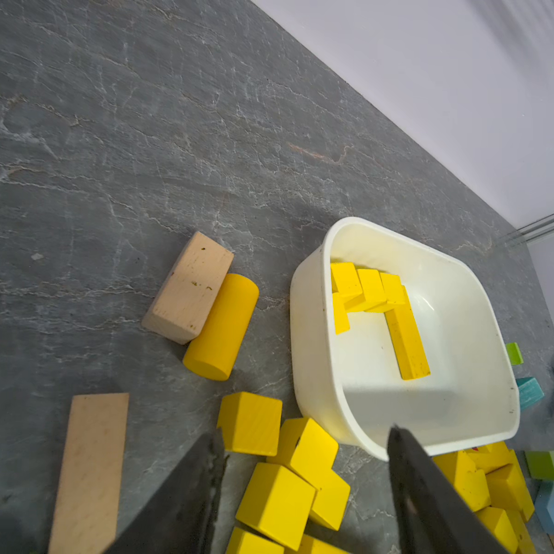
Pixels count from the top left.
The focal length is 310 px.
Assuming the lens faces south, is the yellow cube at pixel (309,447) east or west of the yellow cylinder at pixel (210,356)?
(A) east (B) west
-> (B) west
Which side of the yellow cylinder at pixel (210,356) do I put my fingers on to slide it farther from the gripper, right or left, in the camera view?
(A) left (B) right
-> (B) right
